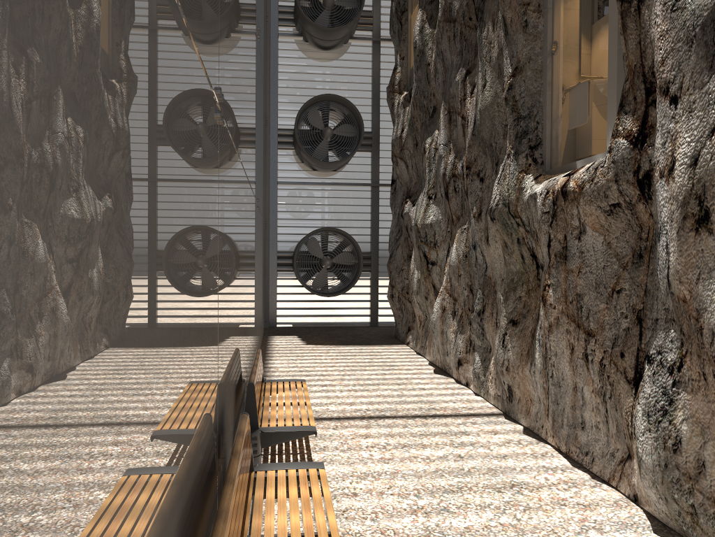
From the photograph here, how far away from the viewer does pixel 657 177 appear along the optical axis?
13.5 feet

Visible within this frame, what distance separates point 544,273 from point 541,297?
0.39 metres

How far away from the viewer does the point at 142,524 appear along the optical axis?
1448 millimetres

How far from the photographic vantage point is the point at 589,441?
5.19 m

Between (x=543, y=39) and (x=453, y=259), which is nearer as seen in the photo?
(x=543, y=39)

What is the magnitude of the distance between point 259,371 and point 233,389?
1.23m

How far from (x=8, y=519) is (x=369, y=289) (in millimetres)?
15147

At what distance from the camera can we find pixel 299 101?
15.6 metres

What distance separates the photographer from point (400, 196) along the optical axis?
534 inches

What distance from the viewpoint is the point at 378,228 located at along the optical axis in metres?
15.7

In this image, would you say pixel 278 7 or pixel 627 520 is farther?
pixel 278 7

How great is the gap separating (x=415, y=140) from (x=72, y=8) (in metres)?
11.0

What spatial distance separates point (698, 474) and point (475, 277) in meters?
4.74

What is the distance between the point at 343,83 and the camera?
51.4 ft

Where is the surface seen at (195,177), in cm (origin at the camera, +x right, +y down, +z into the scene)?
(-61, -35, 235)

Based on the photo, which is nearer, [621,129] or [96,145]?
[96,145]

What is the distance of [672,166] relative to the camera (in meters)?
3.84

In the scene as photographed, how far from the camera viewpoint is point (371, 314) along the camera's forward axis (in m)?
15.7

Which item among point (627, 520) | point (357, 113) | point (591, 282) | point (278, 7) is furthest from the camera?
point (278, 7)

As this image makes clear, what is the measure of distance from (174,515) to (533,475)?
3.79m

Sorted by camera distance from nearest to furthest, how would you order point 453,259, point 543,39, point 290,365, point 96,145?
point 96,145, point 543,39, point 453,259, point 290,365

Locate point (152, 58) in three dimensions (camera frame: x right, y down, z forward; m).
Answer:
(-0.51, -0.52, 1.54)

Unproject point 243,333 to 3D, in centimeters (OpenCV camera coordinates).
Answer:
(-103, 58, 559)
